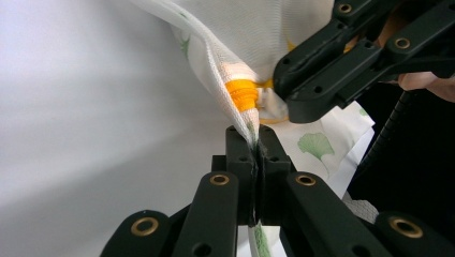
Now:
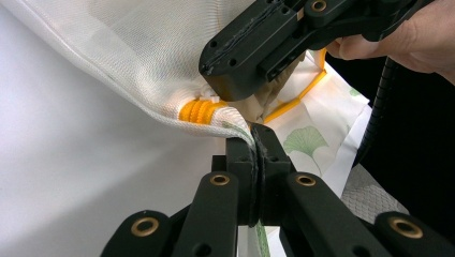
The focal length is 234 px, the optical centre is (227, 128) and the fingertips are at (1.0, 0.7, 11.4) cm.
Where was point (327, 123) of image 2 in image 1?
[336, 134]
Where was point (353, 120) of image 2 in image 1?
[358, 137]
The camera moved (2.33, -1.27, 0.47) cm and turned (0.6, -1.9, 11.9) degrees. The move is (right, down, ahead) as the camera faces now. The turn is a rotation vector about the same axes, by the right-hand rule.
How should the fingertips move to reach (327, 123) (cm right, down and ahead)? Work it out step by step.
Match in image 1: (336, 134)
Lens distortion: small
Corrected for the turn = (336, 134) rotated by (-0.6, 1.9, -11.9) degrees = (345, 113)
Parallax in x = 345 - 327 = 18 px
Pixels from centre = 345 - 227 = 118 px
Depth = (focal length * move right - pixels from centre * move ahead) / parallax = (234 * 2.33 - 118 * 0.47) / 18 = (545.22 - 55.46) / 18 = 489.76 / 18 = 27.2 cm
Right of the camera = (x - centre x) * depth / focal length = (327 - 227) * 27.2 / 234 = 11.6 cm
Down from the camera = (y - centre y) * depth / focal length = (123 - 128) * 27.2 / 234 = -0.6 cm
From the fingertips = (right, down, depth) - fingertips = (11.6, -0.6, 27.2) - (1.0, 0.7, 11.4) = (10.6, -1.3, 15.8) cm
Between the fingers? no
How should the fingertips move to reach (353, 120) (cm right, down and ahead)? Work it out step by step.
Match in image 1: (358, 137)
Lens distortion: small
Corrected for the turn = (358, 137) rotated by (-0.6, 1.9, -11.9) degrees = (368, 111)
Parallax in x = 368 - 353 = 15 px
Pixels from centre = 368 - 227 = 141 px
Depth = (focal length * move right - pixels from centre * move ahead) / parallax = (234 * 2.33 - 141 * 0.47) / 15 = (545.22 - 66.27) / 15 = 478.95 / 15 = 31.9 cm
Right of the camera = (x - centre x) * depth / focal length = (353 - 227) * 31.9 / 234 = 17.2 cm
Down from the camera = (y - centre y) * depth / focal length = (120 - 128) * 31.9 / 234 = -1.1 cm
From the fingertips = (right, down, depth) - fingertips = (17.2, -1.1, 31.9) - (1.0, 0.7, 11.4) = (16.2, -1.8, 20.5) cm
Between the fingers? no
